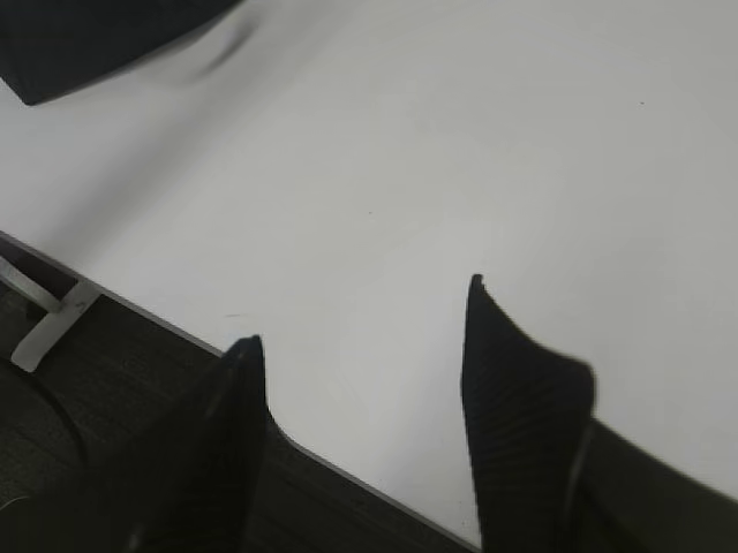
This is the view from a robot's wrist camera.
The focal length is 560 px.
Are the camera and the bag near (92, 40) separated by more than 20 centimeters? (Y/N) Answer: Y.
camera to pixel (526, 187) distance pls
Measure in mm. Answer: 435 millimeters.
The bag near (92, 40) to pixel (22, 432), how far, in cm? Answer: 95.0 centimeters.
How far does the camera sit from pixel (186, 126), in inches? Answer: 18.7 inches.
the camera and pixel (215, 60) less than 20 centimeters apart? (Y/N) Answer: N.
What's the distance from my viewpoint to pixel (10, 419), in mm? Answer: 1132 millimeters.
